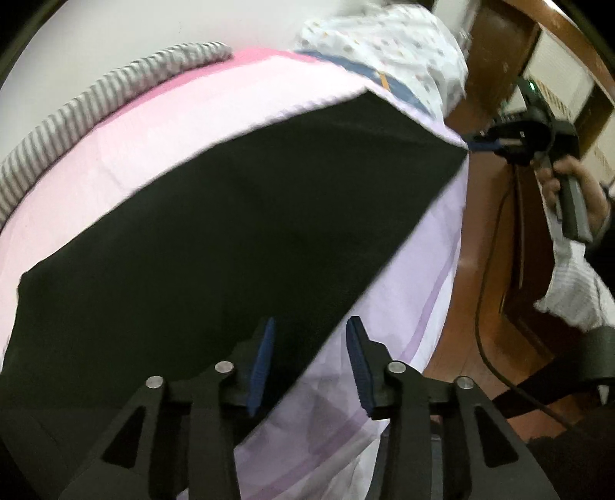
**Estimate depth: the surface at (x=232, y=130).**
249 millimeters.

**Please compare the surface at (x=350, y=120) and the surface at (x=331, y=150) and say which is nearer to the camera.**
The surface at (x=331, y=150).

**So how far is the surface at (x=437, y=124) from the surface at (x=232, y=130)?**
341 millimeters.

